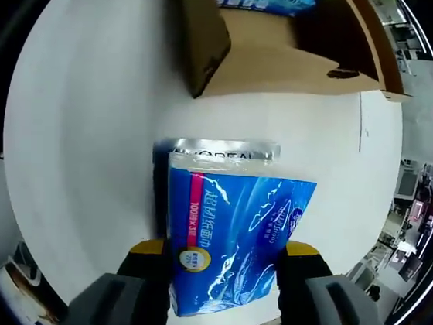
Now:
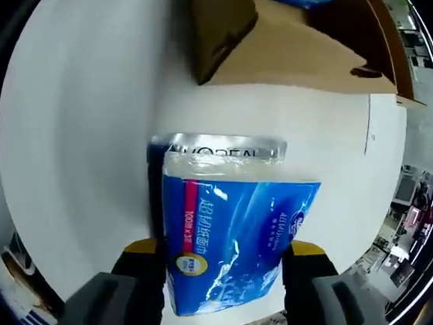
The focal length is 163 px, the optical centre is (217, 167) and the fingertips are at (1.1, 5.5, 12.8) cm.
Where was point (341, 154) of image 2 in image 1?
[335, 154]
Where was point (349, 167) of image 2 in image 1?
[345, 167]
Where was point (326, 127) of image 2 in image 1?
[318, 129]
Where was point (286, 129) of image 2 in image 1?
[280, 133]
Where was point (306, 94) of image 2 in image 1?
[296, 98]
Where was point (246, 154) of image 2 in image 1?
[242, 157]
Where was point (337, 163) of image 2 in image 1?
[332, 163]
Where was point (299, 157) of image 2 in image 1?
[294, 159]
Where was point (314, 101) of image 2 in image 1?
[305, 105]
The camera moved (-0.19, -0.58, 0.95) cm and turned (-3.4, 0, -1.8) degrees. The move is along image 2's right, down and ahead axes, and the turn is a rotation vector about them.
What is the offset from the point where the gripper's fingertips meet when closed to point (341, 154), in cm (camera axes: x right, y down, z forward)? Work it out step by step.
Same point in image 1: (335, 154)
Lens distortion: too large to triangulate
Depth ≈ 17.6 cm
Right of the camera ≈ 17.0 cm
Down from the camera ≈ -1.9 cm
From the fingertips = (right, down, depth) - fingertips = (17.0, -1.9, 17.6) - (1.1, 5.5, 12.8) = (15.9, -7.4, 4.8) cm
Is that point where the fingertips would close? no
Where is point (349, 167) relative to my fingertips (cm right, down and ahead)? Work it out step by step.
Same point in image 1: (345, 167)
Lens distortion: too large to triangulate
Depth ≈ 19.1 cm
Right of the camera ≈ 20.6 cm
Down from the camera ≈ -0.1 cm
From the fingertips = (right, down, depth) - fingertips = (20.6, -0.1, 19.1) - (1.1, 5.5, 12.8) = (19.5, -5.6, 6.3) cm
Is that point where the fingertips would close? no
